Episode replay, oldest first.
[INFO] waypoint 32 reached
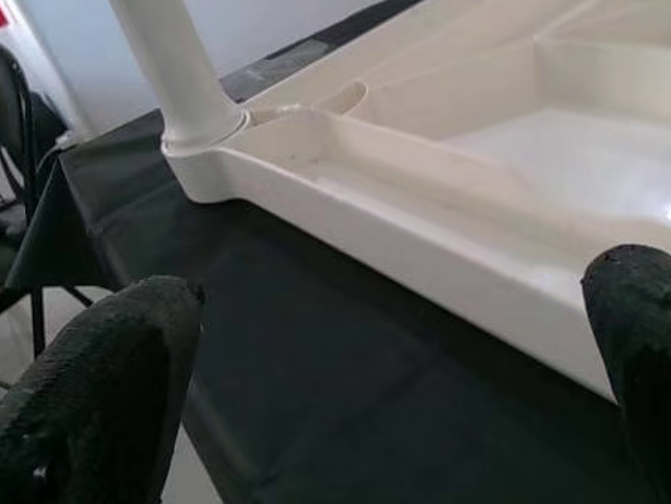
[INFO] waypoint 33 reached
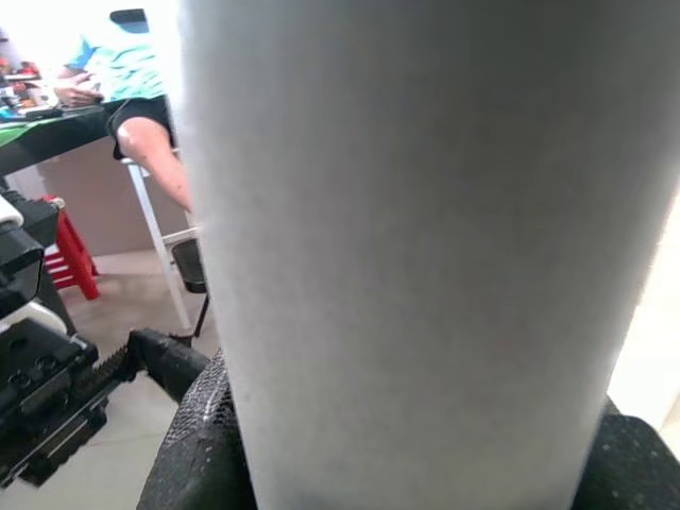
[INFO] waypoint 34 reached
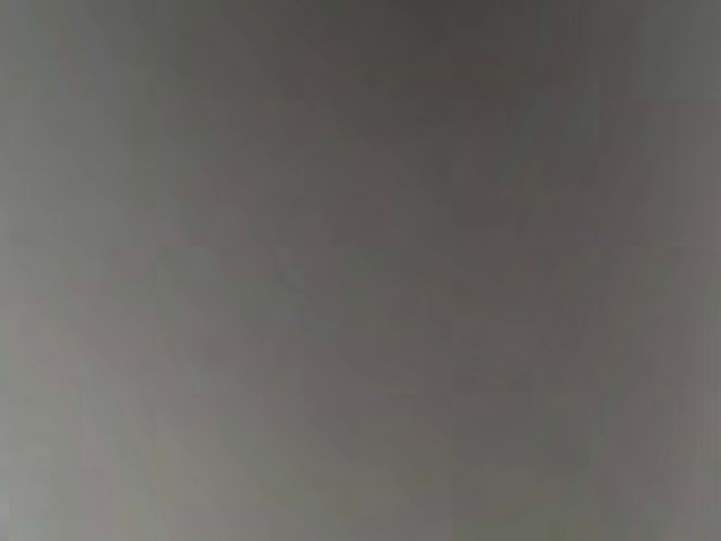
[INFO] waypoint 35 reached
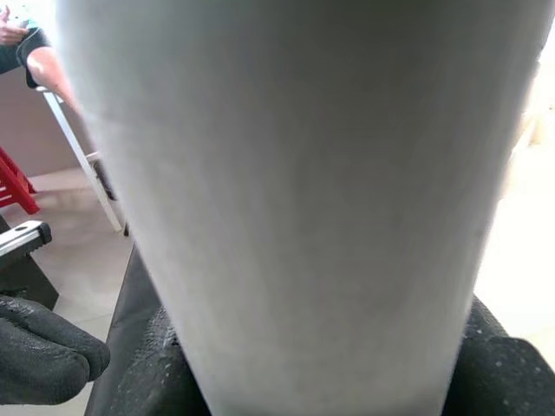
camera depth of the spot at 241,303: 53 mm
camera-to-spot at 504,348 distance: 58 mm
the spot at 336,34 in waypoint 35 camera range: 36 mm
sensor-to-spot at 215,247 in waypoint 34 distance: 49 mm
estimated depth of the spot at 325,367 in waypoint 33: 53 mm
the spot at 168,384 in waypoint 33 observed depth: 207 mm
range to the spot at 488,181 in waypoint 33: 42 mm
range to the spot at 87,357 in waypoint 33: 200 mm
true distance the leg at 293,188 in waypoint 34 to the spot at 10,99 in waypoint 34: 14 mm
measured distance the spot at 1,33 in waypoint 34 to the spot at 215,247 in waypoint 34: 14 mm
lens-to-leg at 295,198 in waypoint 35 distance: 43 mm
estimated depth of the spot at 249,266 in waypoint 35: 49 mm
